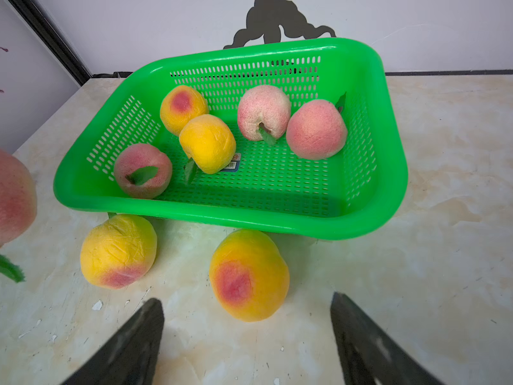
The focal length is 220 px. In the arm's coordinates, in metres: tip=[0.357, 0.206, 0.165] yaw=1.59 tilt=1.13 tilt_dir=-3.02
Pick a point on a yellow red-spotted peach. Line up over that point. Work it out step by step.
Yellow red-spotted peach: pixel (249, 277)
Going straight down, the gripper lands at: (279, 340)
Offset right in the picture ≈ -0.016 m
Offset up in the picture ≈ 0.037 m
Picture right, in the arm's axes = (cos(yaw), sin(yaw)) = (cos(1.59), sin(1.59)) = (-0.019, 1.000)
Picture up, in the arm's axes = (-sin(yaw), cos(yaw)) = (-1.000, -0.019)
Move = offset right × picture right + offset up × picture up = -0.016 × (-0.019, 1.000) + 0.037 × (-1.000, -0.019) = (-0.037, -0.017) m
Target = tip + move = (0.357, 0.206) + (-0.037, -0.017) = (0.320, 0.189) m
Distance to move = √((-0.037)² + (-0.017)²) = 0.041 m
Already lined up (within 0.02 m)? 0.041 ≥ 0.02, so no
